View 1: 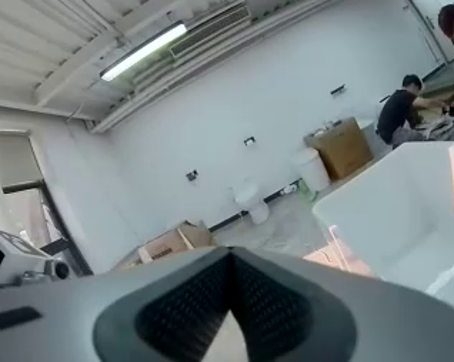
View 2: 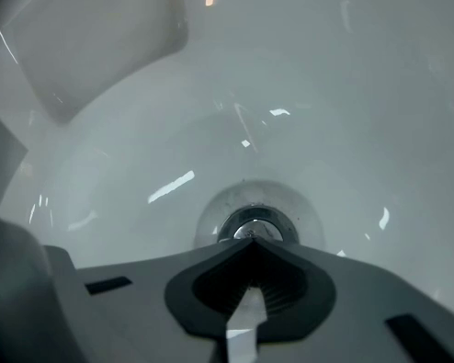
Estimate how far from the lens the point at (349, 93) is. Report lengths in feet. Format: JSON {"result_ft": 0.7}
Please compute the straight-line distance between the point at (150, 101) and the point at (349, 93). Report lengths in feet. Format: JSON {"result_ft": 1.6}
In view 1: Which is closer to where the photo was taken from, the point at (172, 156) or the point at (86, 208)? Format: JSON {"result": "point at (86, 208)"}
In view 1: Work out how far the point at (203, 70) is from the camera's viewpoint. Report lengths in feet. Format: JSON {"result_ft": 10.5}
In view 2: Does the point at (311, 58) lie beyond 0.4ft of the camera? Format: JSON {"result": true}
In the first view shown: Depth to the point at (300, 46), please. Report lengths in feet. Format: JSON {"result_ft": 10.0}
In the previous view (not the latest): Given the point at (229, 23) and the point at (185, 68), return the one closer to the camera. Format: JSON {"result": "point at (229, 23)"}
